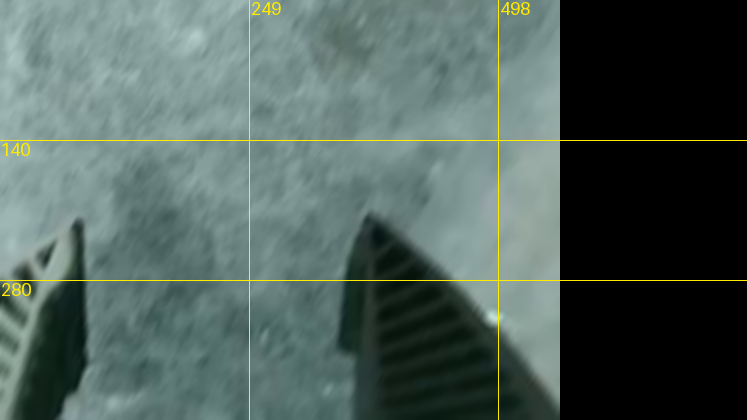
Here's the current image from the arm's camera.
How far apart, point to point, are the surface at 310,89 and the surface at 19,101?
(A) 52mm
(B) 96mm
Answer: (A) 52mm
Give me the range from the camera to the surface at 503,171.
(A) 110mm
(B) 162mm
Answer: (B) 162mm
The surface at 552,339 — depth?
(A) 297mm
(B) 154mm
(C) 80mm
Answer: (B) 154mm
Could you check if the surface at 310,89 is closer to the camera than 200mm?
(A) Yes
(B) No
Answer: (A) Yes
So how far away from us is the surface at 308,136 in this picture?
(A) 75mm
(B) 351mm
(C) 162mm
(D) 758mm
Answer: (C) 162mm
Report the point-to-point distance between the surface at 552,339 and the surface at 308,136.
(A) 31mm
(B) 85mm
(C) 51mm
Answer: (C) 51mm
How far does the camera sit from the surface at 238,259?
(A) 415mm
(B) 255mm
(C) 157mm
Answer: (C) 157mm
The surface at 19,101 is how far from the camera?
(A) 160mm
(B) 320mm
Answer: (A) 160mm
